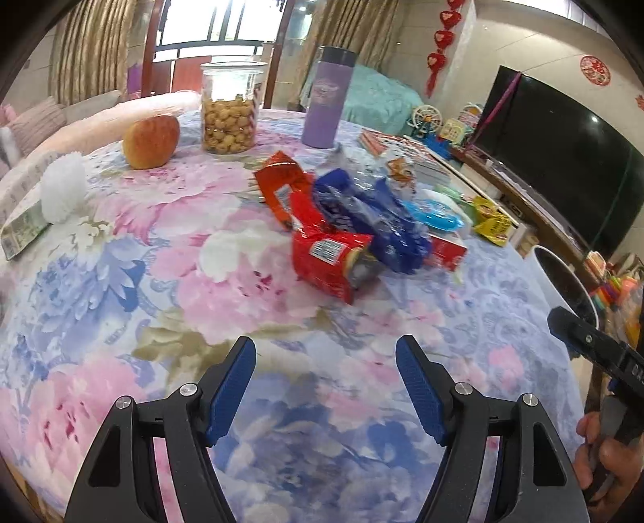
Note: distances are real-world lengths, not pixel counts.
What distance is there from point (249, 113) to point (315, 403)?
0.391 m

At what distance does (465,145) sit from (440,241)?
160.1cm

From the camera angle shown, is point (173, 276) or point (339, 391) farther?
point (173, 276)

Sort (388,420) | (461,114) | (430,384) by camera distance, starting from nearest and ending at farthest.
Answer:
1. (430,384)
2. (388,420)
3. (461,114)

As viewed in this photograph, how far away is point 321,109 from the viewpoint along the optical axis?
358mm

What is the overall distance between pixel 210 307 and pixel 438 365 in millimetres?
154

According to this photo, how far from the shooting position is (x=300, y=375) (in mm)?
153

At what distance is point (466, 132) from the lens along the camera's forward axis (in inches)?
50.95

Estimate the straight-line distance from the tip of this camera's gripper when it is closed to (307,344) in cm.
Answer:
4.3

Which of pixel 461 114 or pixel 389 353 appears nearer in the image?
pixel 389 353

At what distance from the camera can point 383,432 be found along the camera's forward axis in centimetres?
13.7

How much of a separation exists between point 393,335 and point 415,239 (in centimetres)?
7.8

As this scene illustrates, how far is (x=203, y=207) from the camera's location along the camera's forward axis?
238 millimetres

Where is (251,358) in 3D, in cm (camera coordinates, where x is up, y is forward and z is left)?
(-3.7, 10.8, 3.4)

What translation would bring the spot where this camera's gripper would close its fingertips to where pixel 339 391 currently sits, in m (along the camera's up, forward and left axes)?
(-0.040, 0.021, -0.010)

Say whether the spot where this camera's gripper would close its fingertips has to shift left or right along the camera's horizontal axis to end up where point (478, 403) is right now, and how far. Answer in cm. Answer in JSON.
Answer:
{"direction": "right", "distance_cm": 5.0}

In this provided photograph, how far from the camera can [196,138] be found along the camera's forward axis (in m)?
0.371

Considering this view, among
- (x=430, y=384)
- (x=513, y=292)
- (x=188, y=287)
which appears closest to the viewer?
(x=430, y=384)

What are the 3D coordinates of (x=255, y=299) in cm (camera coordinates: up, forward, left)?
(-1.6, 18.4, 5.3)

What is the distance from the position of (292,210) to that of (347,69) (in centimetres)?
33.1

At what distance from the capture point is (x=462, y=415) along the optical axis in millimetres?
60

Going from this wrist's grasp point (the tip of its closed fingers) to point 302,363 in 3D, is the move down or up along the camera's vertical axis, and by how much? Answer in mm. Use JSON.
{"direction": "down", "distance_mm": 23}

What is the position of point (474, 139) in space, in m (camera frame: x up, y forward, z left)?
(0.877, 1.196, -0.943)

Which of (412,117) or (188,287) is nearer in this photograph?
(188,287)

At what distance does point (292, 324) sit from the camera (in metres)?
0.177

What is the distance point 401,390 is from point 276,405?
0.088 metres

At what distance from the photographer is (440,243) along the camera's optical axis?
0.227m
